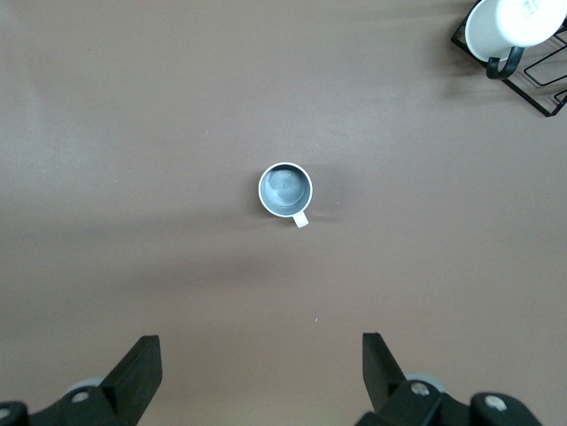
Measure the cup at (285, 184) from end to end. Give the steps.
Actual span ≈ 9.3 cm
Endpoints: (281, 217), (289, 162)
Span in pixels = sqrt((289 - 281)^2 + (217 - 162)^2) = 56 px
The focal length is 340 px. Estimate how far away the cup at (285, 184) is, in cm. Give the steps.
Depth = focal length * actual span / span in pixels = 340 * 9.3 / 56 = 56.5 cm
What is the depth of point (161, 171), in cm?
61.3
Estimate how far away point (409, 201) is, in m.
0.619
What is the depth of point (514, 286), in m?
0.640
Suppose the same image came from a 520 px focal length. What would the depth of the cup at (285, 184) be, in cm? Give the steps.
Depth = focal length * actual span / span in pixels = 520 * 9.3 / 56 = 86.4 cm
